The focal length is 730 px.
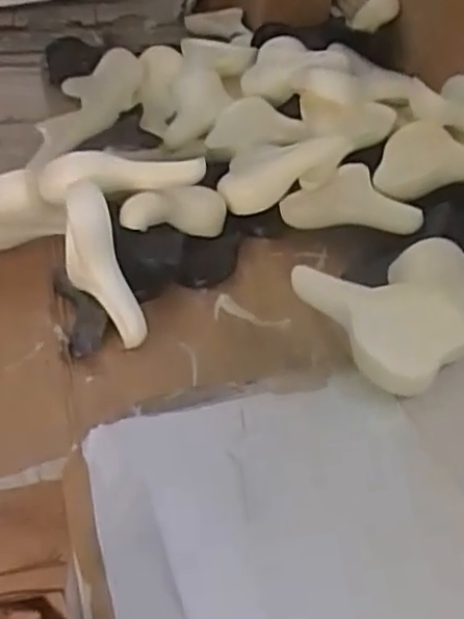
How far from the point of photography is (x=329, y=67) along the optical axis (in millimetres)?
1415

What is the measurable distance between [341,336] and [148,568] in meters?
0.53

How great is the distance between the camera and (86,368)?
3.546 ft

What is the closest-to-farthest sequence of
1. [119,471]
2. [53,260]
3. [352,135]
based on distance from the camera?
1. [119,471]
2. [53,260]
3. [352,135]

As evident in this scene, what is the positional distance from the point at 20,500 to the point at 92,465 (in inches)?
5.87

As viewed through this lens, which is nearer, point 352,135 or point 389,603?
point 389,603

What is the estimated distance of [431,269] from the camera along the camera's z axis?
3.413 ft

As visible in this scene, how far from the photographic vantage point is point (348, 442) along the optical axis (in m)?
0.84

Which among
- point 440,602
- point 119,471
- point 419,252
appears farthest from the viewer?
point 419,252

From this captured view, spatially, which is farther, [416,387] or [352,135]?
[352,135]

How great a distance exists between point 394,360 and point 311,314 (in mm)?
265

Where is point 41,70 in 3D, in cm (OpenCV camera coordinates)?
(-49.3, -61.8, 187.3)

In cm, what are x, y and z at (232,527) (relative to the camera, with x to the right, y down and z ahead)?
(0.1, 22.0, 75.9)

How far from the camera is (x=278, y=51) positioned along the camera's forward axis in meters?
1.62

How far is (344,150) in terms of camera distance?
1352 mm

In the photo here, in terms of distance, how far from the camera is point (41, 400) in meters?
1.04

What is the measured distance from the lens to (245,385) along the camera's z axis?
0.96 metres

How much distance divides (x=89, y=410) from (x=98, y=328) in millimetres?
147

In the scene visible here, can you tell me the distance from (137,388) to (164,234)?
27.7 centimetres

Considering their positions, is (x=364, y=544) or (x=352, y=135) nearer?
(x=364, y=544)

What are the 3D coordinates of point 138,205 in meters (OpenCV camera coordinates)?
(-0.153, -0.171, 1.200)

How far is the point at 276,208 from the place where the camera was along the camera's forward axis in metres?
1.34

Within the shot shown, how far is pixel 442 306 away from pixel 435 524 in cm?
33.0
